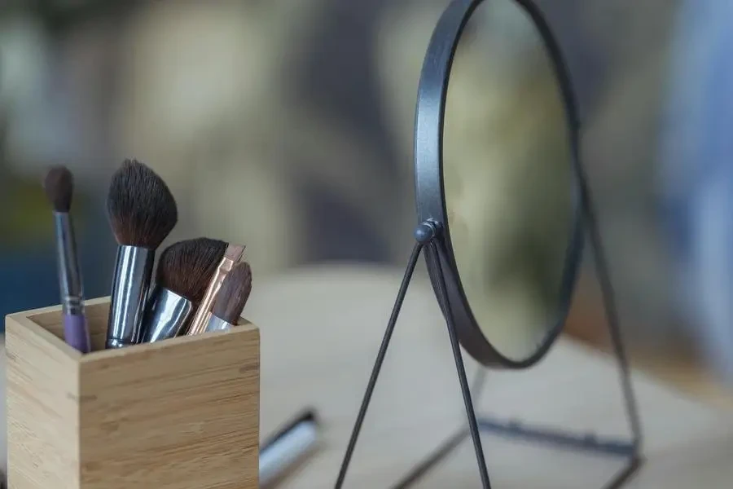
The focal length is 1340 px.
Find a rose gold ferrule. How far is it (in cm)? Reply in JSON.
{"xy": [214, 289], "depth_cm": 59.3}
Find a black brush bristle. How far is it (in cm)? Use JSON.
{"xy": [140, 206], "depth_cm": 57.1}
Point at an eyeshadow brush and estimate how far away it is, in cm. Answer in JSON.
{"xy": [68, 258], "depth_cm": 55.2}
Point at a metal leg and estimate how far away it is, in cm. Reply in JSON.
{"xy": [610, 311], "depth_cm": 75.2}
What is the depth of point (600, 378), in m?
0.850
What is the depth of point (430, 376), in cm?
83.7
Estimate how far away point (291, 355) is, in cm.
86.1
